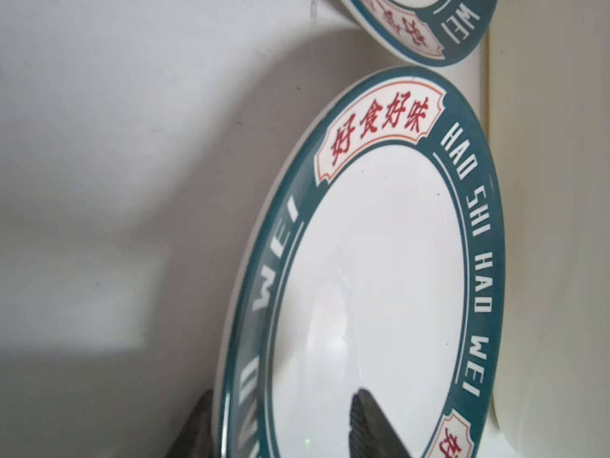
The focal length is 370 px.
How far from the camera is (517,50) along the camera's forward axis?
0.195 m

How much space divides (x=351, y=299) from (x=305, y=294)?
2.2 centimetres

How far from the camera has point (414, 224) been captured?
146mm

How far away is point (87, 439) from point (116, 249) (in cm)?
3.6

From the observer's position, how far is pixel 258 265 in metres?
0.080

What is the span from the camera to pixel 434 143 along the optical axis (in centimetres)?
13.6

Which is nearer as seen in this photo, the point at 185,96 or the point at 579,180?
the point at 185,96

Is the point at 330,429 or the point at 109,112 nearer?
the point at 109,112

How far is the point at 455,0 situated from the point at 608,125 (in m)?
0.088

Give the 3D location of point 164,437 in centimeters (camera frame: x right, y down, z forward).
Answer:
(-3.3, 4.6, 8.9)

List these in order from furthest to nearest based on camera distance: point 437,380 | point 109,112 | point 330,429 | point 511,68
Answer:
point 511,68, point 437,380, point 330,429, point 109,112

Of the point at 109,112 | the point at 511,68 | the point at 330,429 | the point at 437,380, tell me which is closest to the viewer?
the point at 109,112

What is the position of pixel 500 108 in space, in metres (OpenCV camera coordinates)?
(0.109, -0.064, 0.209)

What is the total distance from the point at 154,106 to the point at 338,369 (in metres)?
0.096

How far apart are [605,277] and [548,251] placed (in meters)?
0.026

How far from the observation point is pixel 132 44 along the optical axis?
0.069m

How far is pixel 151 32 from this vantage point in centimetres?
7.1

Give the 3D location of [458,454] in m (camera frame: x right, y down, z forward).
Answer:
(0.067, 0.092, 0.177)

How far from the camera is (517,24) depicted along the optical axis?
19.2 cm

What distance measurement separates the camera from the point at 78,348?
0.238 feet

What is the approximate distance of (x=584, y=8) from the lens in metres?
0.169

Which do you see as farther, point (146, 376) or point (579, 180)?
point (579, 180)

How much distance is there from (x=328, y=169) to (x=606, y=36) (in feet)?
0.513
